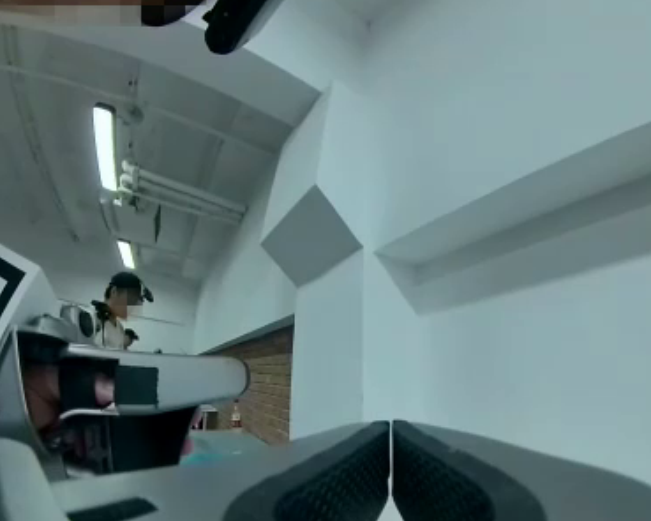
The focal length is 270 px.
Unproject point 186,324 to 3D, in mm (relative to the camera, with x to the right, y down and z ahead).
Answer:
(-2687, 1134, 4919)

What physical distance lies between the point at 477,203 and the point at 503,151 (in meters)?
0.113

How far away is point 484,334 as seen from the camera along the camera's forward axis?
49.1cm

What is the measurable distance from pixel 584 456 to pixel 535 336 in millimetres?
246

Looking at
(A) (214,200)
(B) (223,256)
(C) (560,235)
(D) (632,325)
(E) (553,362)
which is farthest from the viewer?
(B) (223,256)

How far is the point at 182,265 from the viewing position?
4.791 meters

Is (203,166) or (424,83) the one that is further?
(203,166)

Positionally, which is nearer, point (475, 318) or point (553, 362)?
point (553, 362)

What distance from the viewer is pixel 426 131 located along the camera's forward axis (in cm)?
62.3

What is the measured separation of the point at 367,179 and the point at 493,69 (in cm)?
43.2

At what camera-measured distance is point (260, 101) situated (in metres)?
1.004

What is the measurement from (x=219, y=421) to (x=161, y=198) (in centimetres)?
228.3

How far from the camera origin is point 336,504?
6.1 centimetres

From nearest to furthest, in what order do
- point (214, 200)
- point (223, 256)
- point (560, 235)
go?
point (560, 235), point (214, 200), point (223, 256)

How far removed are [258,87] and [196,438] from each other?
1788 mm

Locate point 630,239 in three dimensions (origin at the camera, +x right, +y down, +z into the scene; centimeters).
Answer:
(51.9, -5.9, 27.7)

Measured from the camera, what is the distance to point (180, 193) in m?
2.601

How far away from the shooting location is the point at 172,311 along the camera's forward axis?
4877 mm

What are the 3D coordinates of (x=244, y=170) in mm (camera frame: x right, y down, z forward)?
(-831, -905, 2713)

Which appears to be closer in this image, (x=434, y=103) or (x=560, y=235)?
(x=560, y=235)

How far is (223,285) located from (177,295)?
9.401ft

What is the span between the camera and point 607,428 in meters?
0.224

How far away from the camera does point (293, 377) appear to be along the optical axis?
0.813 m
